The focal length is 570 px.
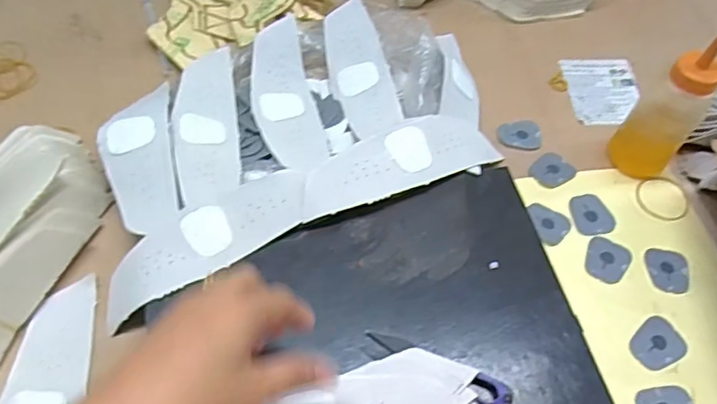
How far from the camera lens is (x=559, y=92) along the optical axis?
22.41 inches

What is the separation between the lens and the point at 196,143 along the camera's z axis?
47.8 centimetres

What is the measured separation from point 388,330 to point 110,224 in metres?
0.243

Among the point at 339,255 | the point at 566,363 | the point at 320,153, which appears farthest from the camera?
the point at 320,153

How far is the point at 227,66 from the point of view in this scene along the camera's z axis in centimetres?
53.7

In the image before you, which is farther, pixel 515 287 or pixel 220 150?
pixel 220 150

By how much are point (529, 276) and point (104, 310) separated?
316 millimetres

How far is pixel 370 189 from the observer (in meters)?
0.445

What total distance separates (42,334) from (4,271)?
0.170 ft

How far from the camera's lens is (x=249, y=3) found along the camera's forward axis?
60.9cm

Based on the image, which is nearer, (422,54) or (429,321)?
(429,321)

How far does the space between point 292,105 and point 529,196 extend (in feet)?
0.743

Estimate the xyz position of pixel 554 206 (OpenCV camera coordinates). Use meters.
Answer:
(0.168, 0.004, 0.492)

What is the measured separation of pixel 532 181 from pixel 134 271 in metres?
0.336

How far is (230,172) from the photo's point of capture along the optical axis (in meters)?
0.468

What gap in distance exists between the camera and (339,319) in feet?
1.314

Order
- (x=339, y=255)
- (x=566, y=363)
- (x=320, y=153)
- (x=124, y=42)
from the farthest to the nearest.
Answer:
(x=124, y=42) → (x=320, y=153) → (x=339, y=255) → (x=566, y=363)

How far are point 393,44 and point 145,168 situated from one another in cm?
24.7

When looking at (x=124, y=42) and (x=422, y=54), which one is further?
(x=124, y=42)

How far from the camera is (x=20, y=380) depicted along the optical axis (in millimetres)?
392

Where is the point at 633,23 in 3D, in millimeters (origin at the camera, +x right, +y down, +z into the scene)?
(305, -199, 641)

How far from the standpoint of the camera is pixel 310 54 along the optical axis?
0.573 m

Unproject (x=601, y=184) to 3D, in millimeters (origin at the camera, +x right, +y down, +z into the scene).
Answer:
(212, -15, 502)
